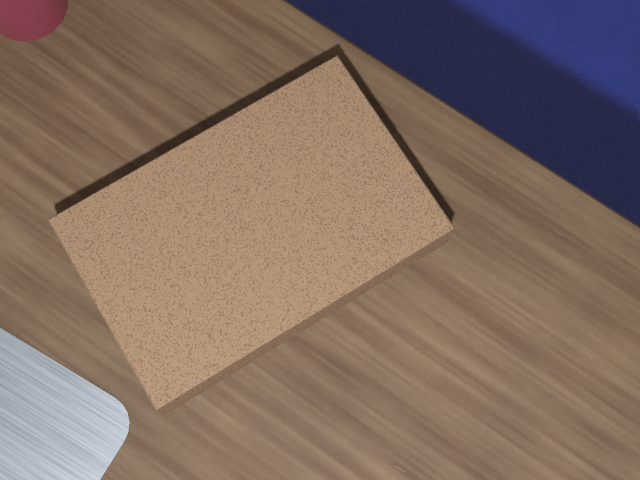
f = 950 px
Measured point to point, the spot at pixel (x=412, y=445) and the box at (x=250, y=233) are 135 millimetres apart.
The spot at pixel (x=1, y=152) has a depth from the camera of 524 millimetres.
Measured from the camera, the box at (x=250, y=233) is 481 millimetres away.
